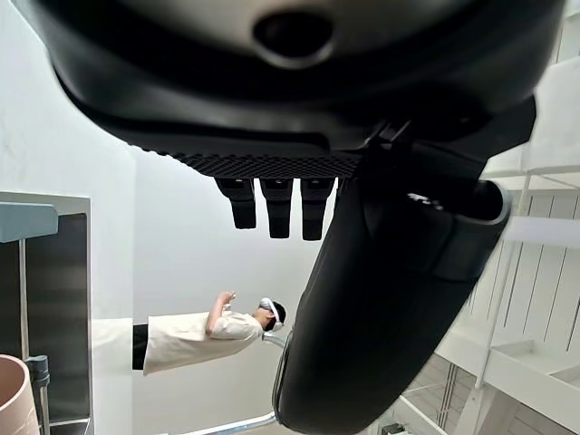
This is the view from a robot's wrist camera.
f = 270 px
Of the point at x=347, y=378 and the point at x=217, y=122, the camera is closer to the point at x=217, y=122.
Of the point at x=487, y=124 and the point at x=292, y=169, the camera is closer to the point at x=487, y=124.
In camera coordinates, the point at x=344, y=232 has a depth of 7.7 cm.
The estimated depth of the point at x=191, y=152 from the camera is 7.2 cm.
The point at x=310, y=335 is at a depth of 9.1 cm.
